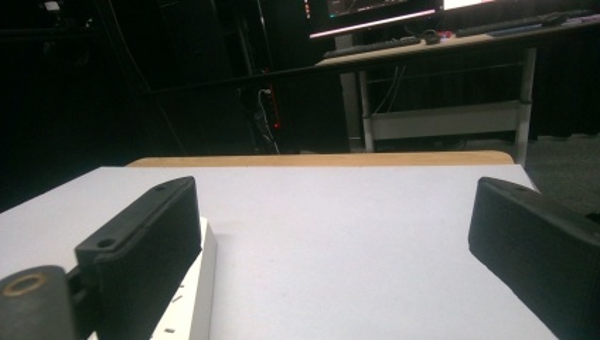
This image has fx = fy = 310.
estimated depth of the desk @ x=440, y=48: 0.99 meters
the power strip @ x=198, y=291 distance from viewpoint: 0.24 meters
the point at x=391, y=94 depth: 2.09 meters
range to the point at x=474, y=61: 1.86 meters
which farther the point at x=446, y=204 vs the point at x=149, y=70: the point at x=149, y=70
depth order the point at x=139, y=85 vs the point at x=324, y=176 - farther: the point at x=139, y=85
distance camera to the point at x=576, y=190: 1.52 meters
